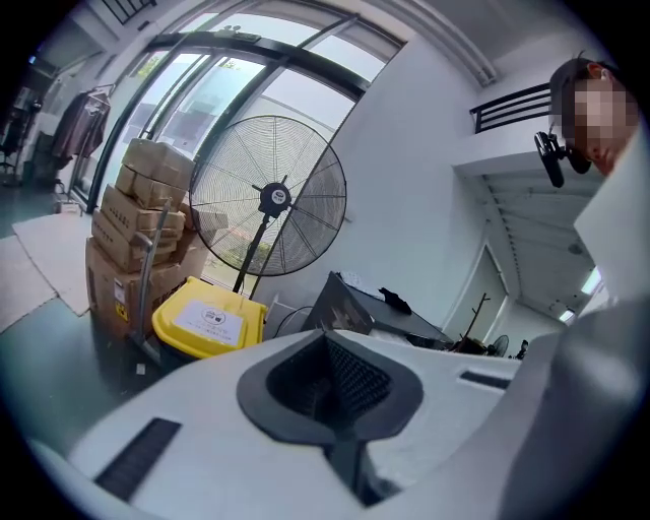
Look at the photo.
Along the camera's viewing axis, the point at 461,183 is 1362 mm out.
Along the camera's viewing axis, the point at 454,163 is 1278 mm out.
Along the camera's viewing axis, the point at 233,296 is 653 mm out.
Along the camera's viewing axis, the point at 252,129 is 518 mm out.
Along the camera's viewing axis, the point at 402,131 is 1054 mm out.
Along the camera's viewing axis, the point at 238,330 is 478 mm out.
